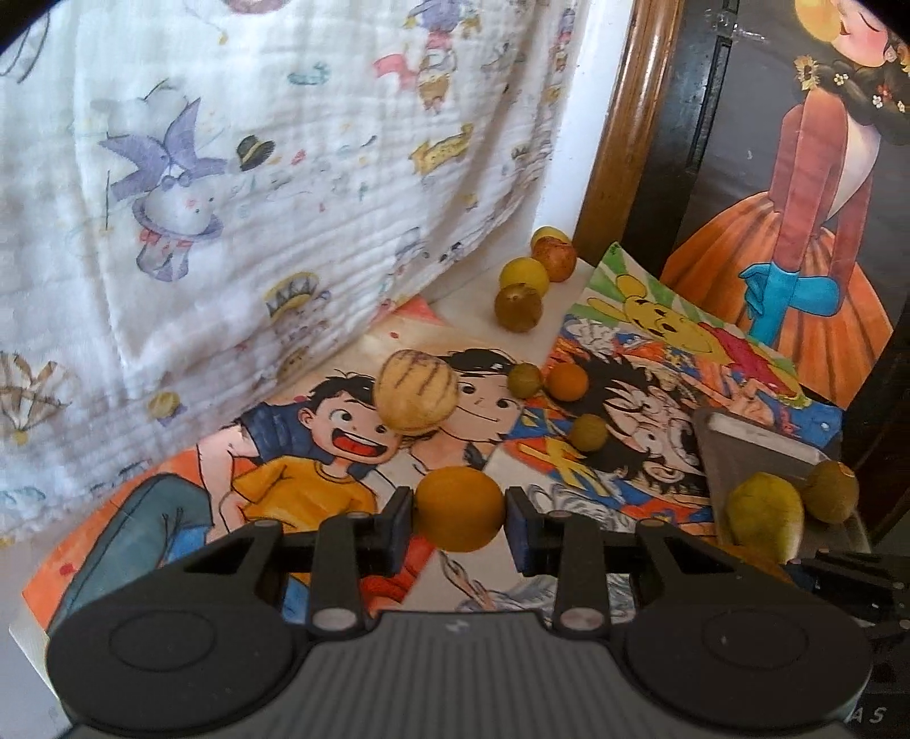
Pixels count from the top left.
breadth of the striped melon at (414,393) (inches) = 1.9
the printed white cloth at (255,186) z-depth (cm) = 13.9
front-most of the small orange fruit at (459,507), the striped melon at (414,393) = small orange fruit
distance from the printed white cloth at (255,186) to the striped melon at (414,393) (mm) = 140
